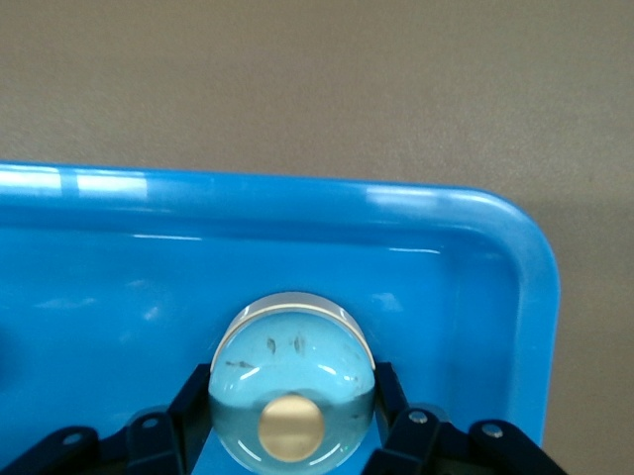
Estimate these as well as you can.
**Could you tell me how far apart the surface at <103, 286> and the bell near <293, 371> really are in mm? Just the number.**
88

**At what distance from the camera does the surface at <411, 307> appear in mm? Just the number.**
154

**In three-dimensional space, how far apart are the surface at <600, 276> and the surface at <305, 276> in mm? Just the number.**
124

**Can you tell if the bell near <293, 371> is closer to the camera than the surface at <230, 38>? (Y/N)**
Y

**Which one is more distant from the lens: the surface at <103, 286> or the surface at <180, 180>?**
surface at <103, 286>

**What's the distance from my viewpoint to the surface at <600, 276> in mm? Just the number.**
160

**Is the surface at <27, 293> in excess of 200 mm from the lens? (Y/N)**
N

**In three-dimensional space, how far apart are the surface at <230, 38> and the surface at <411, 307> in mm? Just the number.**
127

